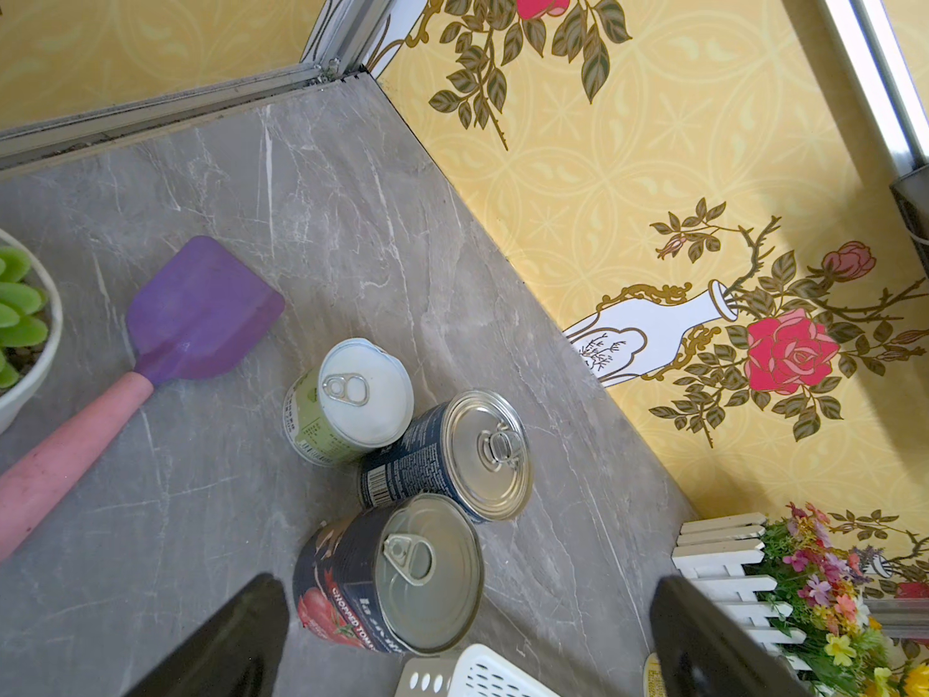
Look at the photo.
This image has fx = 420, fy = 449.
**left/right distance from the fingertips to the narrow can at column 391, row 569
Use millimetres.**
left by 36

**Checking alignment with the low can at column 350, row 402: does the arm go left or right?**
left

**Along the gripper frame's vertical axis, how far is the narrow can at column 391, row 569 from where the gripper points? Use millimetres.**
down by 96

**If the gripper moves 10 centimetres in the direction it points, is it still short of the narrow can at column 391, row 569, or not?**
No

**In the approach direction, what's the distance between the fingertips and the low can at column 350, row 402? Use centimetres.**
17.9

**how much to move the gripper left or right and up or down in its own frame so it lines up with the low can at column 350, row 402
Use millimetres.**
left by 77, then down by 63

